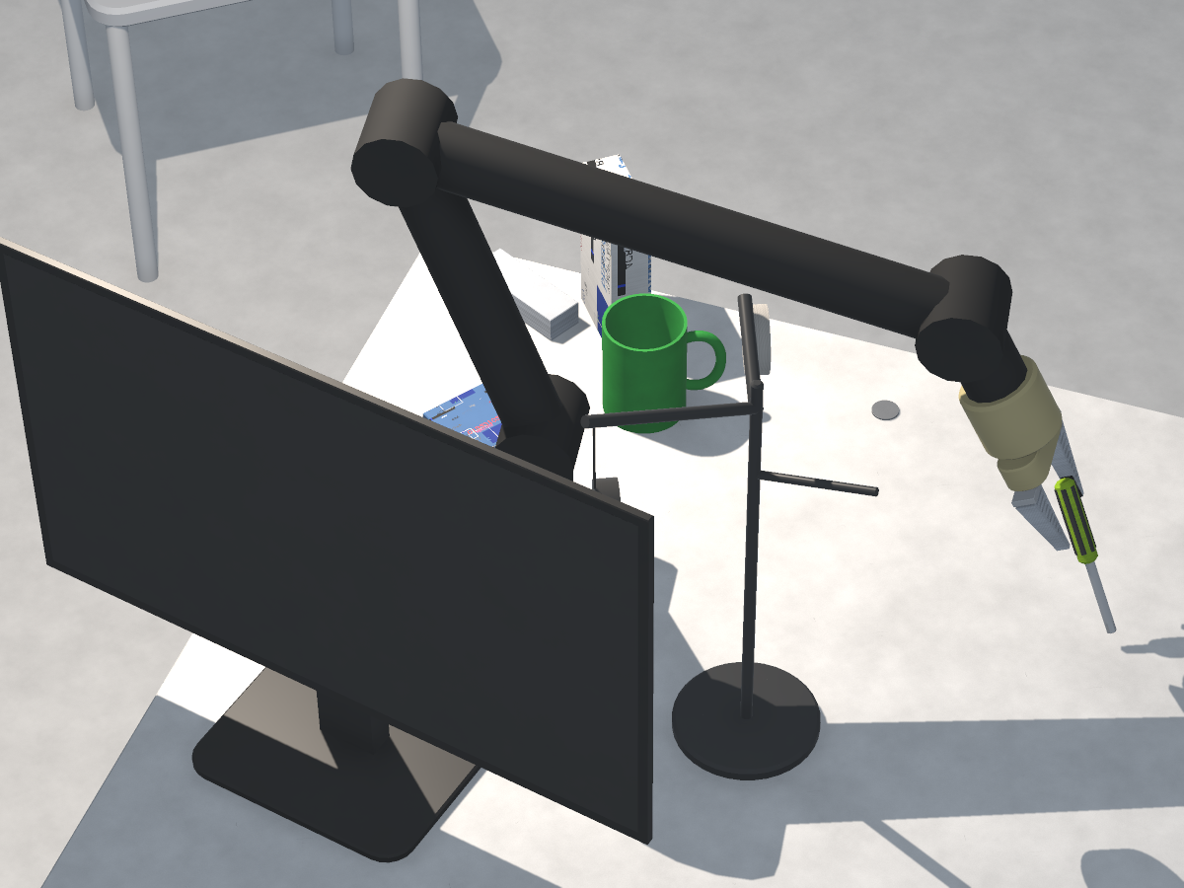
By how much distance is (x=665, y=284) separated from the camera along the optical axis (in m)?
4.887

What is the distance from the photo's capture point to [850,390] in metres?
3.445

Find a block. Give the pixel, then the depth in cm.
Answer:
(538, 298), 349.9 cm

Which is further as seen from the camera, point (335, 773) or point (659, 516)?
point (659, 516)

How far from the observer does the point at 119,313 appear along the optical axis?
289.4 cm

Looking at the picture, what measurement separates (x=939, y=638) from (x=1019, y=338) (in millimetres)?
1636

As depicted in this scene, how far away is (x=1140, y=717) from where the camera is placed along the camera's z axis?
3.154 meters

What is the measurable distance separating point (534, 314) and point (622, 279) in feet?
0.393

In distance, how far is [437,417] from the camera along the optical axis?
11.093 ft

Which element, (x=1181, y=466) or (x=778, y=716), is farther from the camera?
(x=1181, y=466)

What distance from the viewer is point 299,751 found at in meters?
3.121

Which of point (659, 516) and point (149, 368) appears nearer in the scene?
point (149, 368)

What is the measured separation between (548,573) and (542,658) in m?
0.102

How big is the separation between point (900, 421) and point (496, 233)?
162.5cm

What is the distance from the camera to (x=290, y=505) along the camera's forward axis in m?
2.934

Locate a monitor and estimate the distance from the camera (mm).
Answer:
(338, 569), 2954 mm

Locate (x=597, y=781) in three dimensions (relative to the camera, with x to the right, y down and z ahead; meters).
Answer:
(0.004, 0.272, 2.945)

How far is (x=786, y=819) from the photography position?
307.7cm

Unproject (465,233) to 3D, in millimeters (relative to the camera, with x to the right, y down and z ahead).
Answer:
(-105, -175, 3038)
